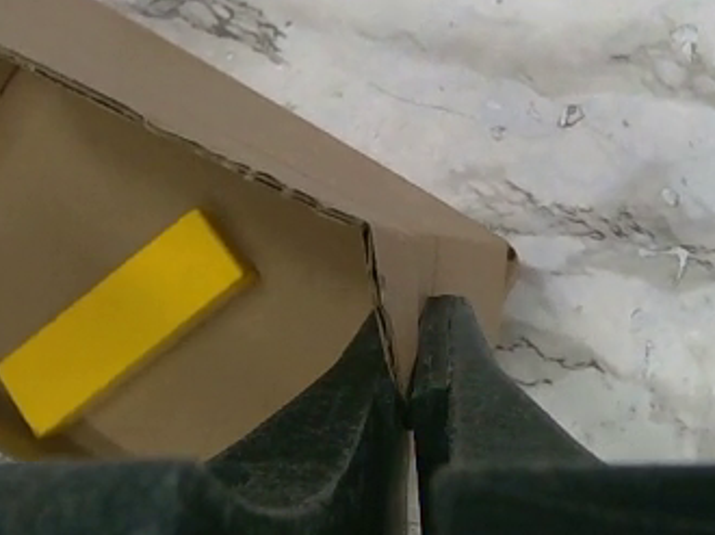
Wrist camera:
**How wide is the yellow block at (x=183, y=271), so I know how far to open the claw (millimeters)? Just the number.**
29

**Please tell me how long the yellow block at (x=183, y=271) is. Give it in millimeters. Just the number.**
84

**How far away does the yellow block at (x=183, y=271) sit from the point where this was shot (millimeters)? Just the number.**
274

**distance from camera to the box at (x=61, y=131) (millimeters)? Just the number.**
297

